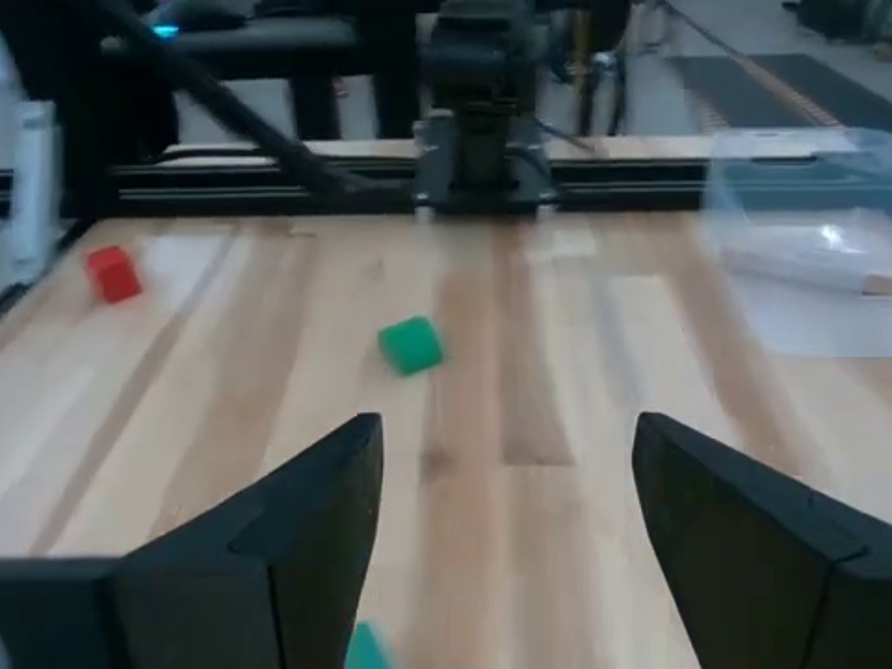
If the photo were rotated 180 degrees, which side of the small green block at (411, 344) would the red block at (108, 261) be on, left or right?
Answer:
Right
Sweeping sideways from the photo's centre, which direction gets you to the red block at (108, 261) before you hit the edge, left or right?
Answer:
Left
